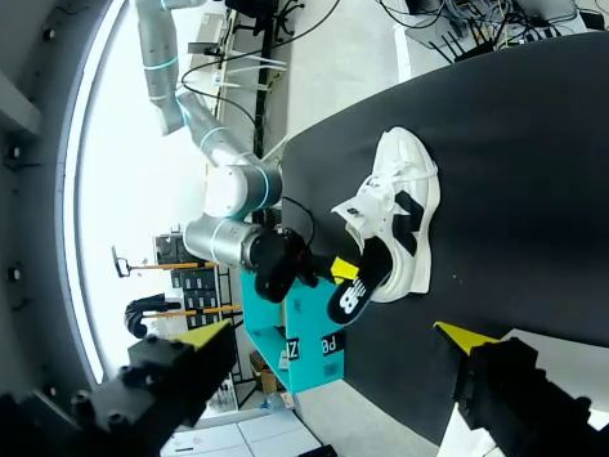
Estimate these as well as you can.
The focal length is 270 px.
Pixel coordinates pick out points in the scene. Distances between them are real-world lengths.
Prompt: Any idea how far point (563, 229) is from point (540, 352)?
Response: 15 centimeters

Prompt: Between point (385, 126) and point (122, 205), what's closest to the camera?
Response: point (385, 126)

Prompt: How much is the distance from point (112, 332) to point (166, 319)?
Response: 92 centimeters

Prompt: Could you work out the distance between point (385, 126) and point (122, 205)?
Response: 322 centimeters

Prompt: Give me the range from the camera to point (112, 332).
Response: 270 centimeters

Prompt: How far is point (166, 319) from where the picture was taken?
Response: 283 centimeters

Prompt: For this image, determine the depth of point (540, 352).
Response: 20 centimeters

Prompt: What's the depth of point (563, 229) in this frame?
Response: 21 centimeters

